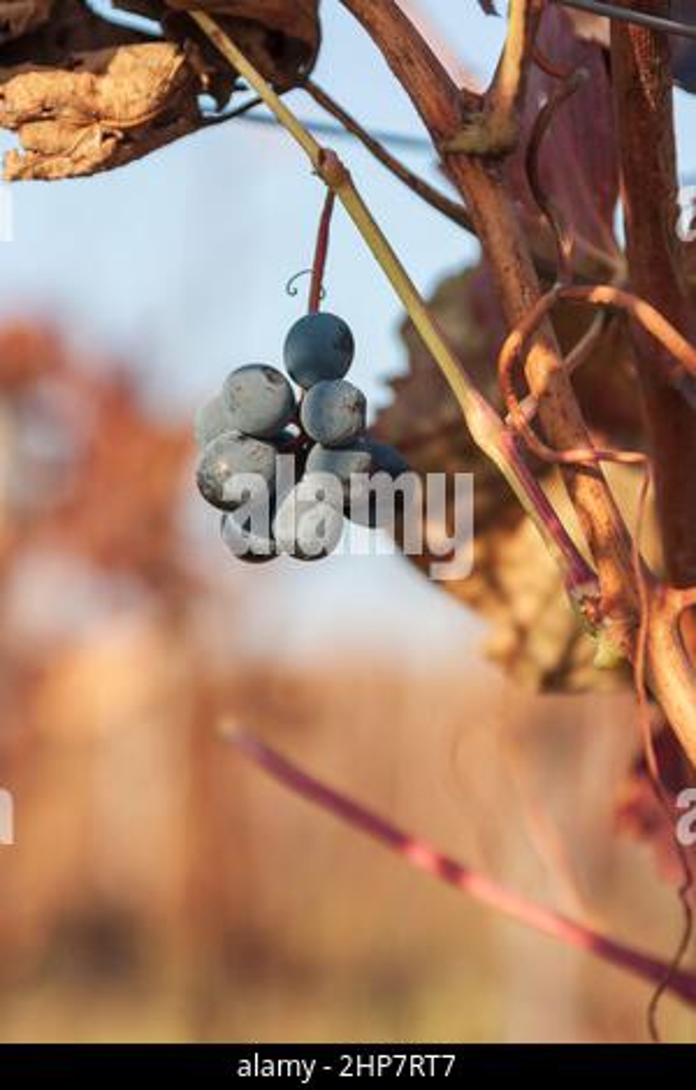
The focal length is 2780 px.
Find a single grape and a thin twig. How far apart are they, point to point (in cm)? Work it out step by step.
Single grape: pixel (309, 518), depth: about 55.8 cm
Thin twig: pixel (428, 328), depth: about 54.7 cm
Gap in the image plane: about 4.4 cm
Depth gap = 55.8 - 54.7 = 1.1 cm
Straight-line distance = sqrt(gap in the image plane^2 + depth gap^2) = sqrt(4.4^2 + 1.1^2) = 4.5 cm
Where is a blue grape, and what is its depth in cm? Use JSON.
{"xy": [379, 490], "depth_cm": 56.8}
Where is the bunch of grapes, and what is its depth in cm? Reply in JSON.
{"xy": [291, 448], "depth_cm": 58.0}
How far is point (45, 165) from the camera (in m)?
0.612
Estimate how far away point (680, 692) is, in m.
0.528
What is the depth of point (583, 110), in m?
0.749
